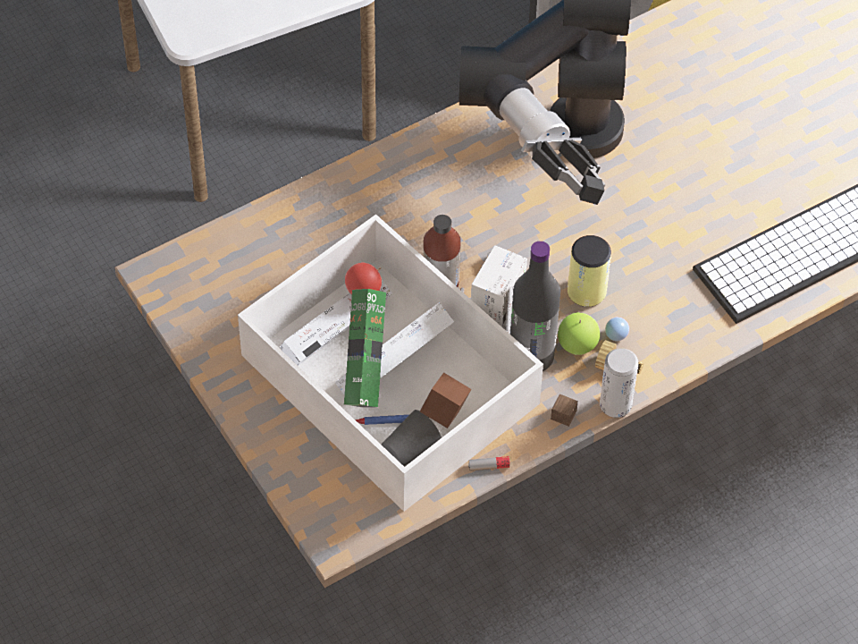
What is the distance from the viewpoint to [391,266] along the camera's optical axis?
13.506 ft

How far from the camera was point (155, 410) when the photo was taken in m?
4.732

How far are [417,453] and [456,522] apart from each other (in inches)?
28.93

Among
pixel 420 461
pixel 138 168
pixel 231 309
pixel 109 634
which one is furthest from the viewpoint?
pixel 138 168

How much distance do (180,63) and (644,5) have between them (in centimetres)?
116.8

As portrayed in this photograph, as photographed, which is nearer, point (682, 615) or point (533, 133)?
point (533, 133)

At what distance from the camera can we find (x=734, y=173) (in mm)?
4266

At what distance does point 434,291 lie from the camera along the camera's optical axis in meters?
4.036

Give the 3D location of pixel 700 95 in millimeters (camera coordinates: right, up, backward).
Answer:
(485, 405, -4363)

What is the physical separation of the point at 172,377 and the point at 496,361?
3.215ft

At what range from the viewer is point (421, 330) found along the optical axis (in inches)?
155.76

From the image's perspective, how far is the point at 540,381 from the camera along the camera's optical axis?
3935mm

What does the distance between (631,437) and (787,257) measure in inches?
27.17

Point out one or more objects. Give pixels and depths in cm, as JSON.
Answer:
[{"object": "bottle", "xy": [443, 248], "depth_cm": 400.7}, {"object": "block", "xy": [592, 190], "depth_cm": 396.7}]

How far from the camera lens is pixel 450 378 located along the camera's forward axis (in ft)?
12.795

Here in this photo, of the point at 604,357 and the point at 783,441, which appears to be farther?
the point at 783,441

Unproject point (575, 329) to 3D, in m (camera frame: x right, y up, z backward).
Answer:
(0.240, -0.012, -4.003)

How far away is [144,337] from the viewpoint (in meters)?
4.825
